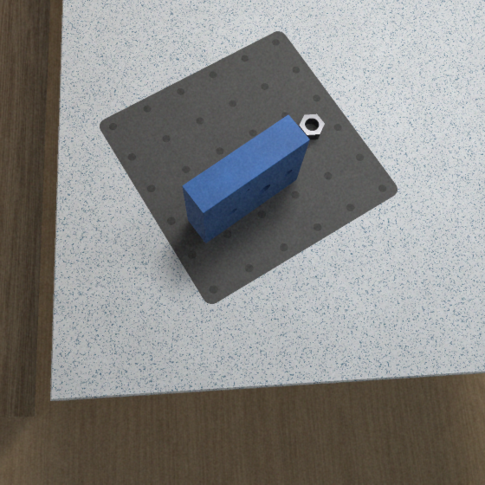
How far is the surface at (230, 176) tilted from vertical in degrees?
approximately 90 deg
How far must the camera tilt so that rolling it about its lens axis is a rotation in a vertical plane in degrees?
approximately 73 deg
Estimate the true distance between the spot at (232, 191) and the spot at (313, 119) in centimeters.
approximately 22 centimetres
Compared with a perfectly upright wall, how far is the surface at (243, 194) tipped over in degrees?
approximately 0 deg
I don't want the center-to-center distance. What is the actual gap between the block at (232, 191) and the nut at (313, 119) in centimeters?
approximately 5 centimetres
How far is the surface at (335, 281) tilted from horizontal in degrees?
approximately 0 deg
